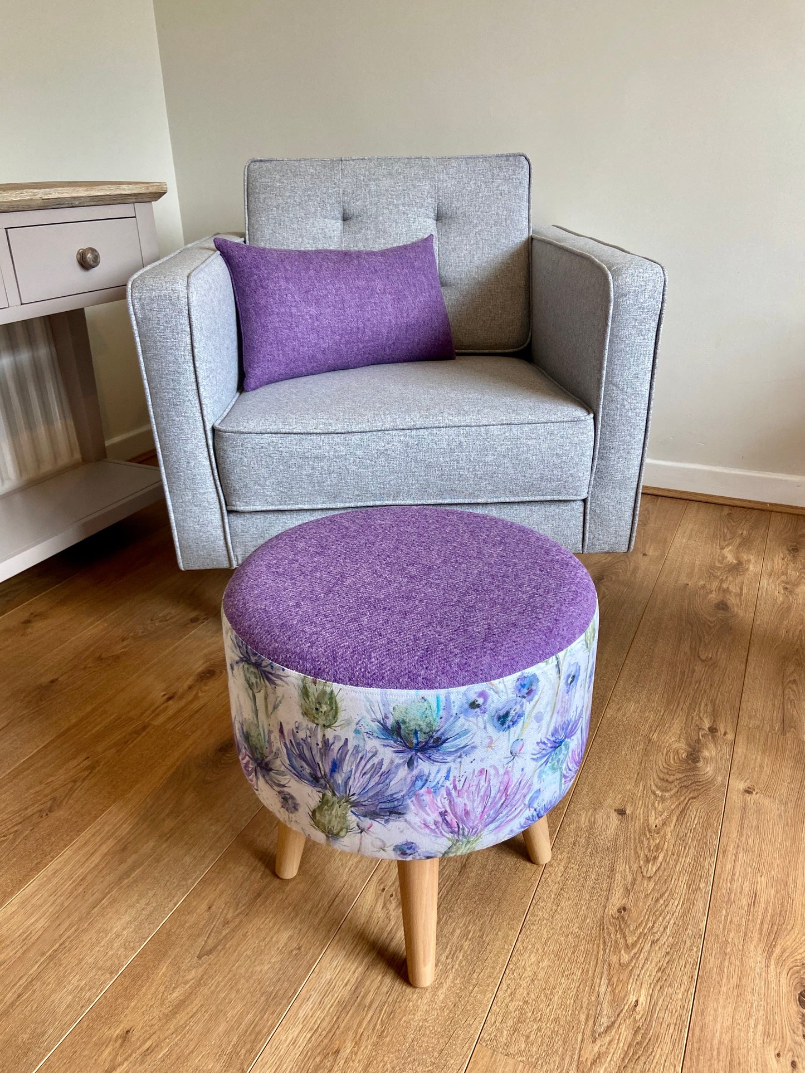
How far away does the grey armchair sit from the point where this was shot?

177cm

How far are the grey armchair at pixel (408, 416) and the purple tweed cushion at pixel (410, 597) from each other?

56cm

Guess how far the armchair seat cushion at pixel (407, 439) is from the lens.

176cm

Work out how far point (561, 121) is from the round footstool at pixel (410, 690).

160cm

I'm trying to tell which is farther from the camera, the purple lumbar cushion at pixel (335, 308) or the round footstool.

the purple lumbar cushion

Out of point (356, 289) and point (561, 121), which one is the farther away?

point (561, 121)

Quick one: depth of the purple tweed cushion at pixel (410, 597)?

127cm

